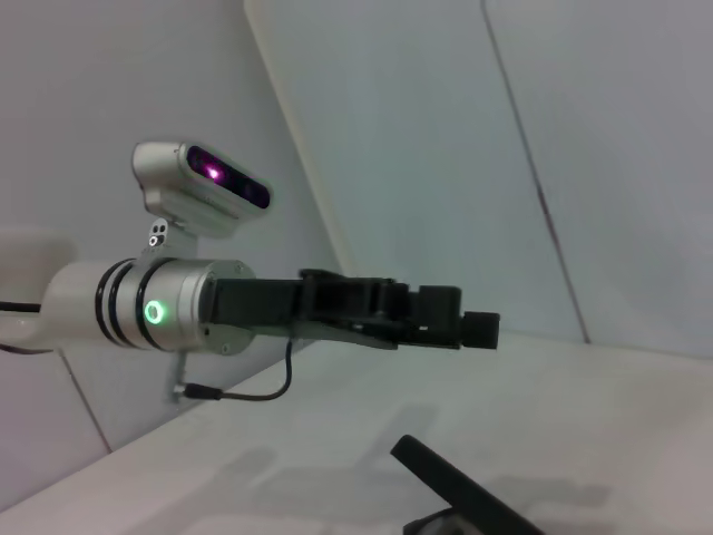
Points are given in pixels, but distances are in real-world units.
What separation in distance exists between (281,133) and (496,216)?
346 millimetres

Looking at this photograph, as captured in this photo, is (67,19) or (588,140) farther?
(67,19)

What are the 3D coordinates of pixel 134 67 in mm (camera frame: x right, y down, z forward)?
(-263, -231, 779)

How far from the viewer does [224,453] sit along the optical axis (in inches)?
27.83

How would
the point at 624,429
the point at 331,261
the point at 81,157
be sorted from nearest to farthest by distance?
the point at 624,429, the point at 81,157, the point at 331,261

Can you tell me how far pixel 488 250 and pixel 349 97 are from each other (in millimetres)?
234

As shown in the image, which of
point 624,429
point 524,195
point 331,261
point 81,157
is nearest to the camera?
point 624,429

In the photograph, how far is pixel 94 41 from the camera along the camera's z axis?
2.467ft

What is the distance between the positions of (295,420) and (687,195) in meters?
0.44

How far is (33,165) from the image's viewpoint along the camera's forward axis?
733 mm

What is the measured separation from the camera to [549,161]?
585mm

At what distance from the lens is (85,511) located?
691 millimetres

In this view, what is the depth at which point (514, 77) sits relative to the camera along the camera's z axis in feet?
1.89

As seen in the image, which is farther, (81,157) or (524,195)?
(81,157)

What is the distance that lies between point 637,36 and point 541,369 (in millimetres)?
301

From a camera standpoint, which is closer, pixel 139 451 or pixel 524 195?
pixel 524 195

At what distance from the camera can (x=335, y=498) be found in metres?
0.55

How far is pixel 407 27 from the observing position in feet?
2.11

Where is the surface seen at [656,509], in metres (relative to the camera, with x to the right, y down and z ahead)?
(0.180, 0.148, 0.420)

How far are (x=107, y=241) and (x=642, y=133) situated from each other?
1.899ft

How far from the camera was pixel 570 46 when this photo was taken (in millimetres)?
521

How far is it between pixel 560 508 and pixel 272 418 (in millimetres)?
383

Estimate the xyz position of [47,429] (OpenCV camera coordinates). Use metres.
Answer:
(-0.358, 0.181, 0.769)
